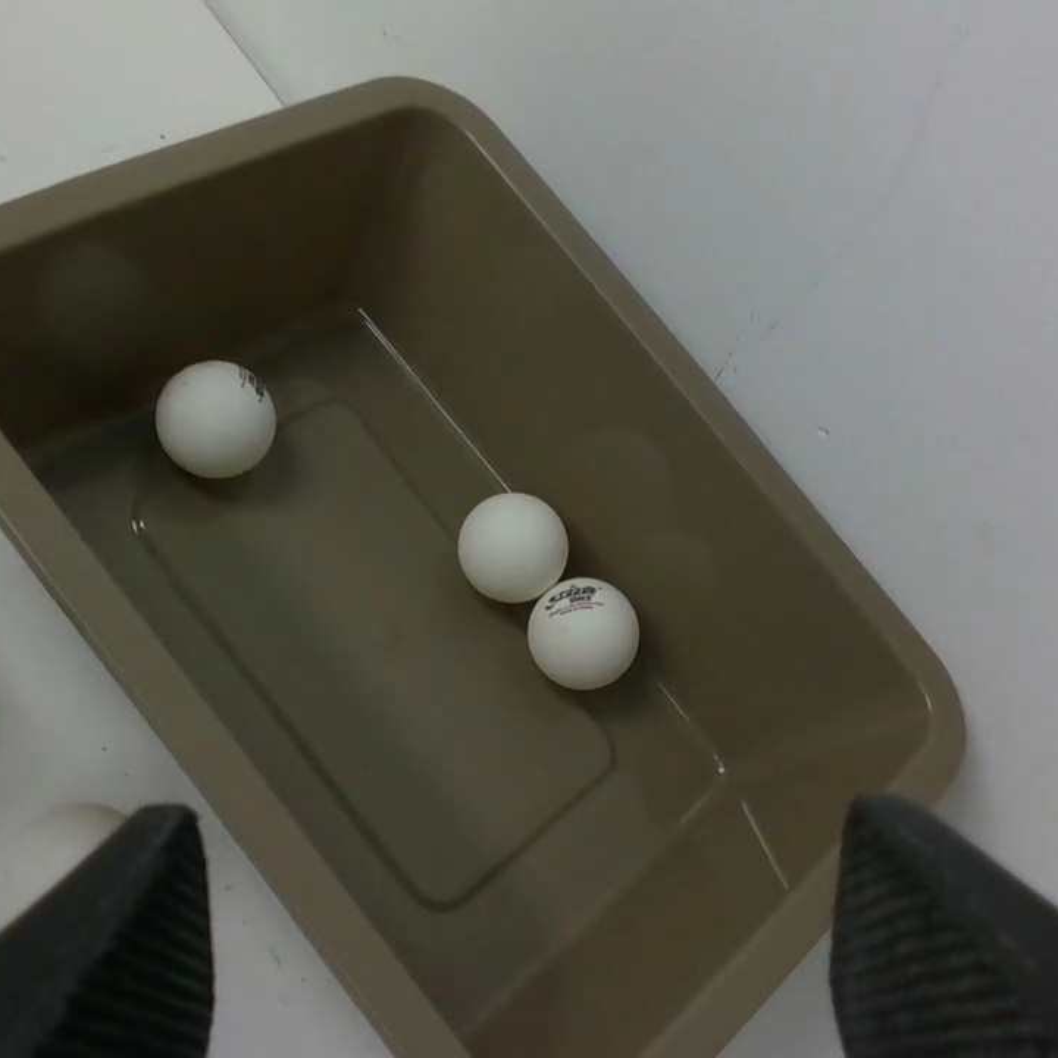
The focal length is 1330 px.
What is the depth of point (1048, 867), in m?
0.462
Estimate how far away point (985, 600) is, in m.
0.432
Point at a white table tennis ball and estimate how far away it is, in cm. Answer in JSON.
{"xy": [215, 416], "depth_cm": 44.3}
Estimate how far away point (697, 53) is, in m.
0.419
